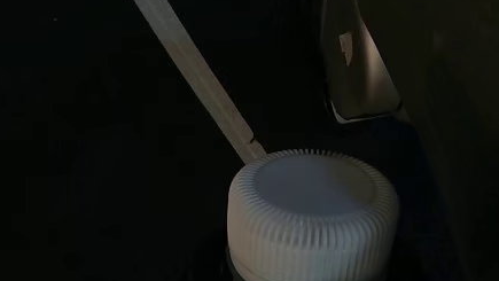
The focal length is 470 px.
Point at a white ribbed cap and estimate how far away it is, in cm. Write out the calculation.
Pixel: (312, 217)
Endpoints: (227, 220), (393, 235)
Size in the image = √((393 − 227)² + (235 − 220)²) = 167 px
Real size ≈ 2.6 cm
Distance = focal length × real size / size in the image = 470 × 2.6 / 167 = 7.3 cm
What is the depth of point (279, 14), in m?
0.396
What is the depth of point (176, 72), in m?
0.394
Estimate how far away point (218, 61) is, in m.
0.396
